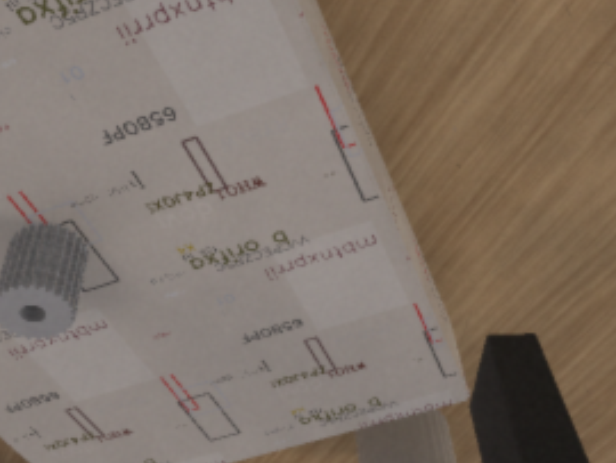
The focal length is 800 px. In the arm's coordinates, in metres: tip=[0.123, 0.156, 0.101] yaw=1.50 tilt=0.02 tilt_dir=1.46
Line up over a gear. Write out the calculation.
Gear: at (39, 281)
Going straight down, the gripper lands at: (204, 79)
Offset right in the image ≈ -0.044 m
Offset up in the image ≈ -0.046 m
Image right, in the arm's axes = (cos(yaw), sin(yaw)) = (cos(1.50), sin(1.50)) = (0.071, 0.997)
Image up, in the arm's axes = (-sin(yaw), cos(yaw)) = (-0.997, 0.071)
Move = offset right × image right + offset up × image up = -0.044 × (0.071, 0.997) + (-0.046) × (-0.997, 0.071) = (0.043, -0.047) m
Target = tip + move = (0.123, 0.156) + (0.043, -0.047) = (0.166, 0.109) m
Length of the move = √(0.043² + (-0.047)²) = 0.064 m
Already lined up (within 0.02 m)? 0.064 ≥ 0.02, so no
